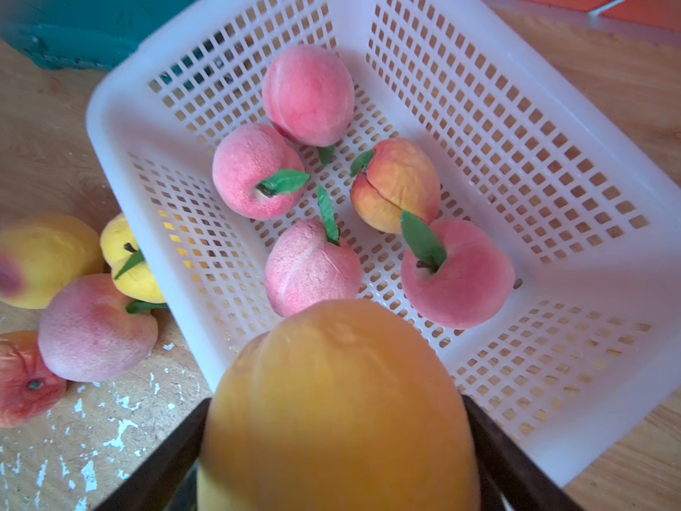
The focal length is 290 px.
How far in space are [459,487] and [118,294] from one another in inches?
10.77

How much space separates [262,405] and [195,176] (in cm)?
25.1

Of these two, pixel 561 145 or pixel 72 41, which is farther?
pixel 72 41

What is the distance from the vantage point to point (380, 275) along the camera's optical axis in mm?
262

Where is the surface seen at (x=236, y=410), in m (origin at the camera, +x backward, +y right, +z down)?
(-0.071, -0.026, 0.035)

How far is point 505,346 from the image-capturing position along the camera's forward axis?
0.219m

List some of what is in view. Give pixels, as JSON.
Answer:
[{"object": "yellow-orange peach", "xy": [335, 353]}]

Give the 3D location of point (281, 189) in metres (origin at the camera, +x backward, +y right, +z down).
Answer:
(-0.221, -0.046, -0.048)

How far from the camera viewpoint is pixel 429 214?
0.221 metres

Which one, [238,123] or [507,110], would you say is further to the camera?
[238,123]

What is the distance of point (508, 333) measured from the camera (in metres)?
0.230

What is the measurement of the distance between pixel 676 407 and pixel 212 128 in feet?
1.461

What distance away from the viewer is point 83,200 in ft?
1.038

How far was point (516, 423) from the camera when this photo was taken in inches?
6.41

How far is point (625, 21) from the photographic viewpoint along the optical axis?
30.1 centimetres

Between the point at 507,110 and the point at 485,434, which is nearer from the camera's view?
the point at 485,434

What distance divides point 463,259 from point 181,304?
0.177m

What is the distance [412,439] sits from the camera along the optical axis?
0.063 metres
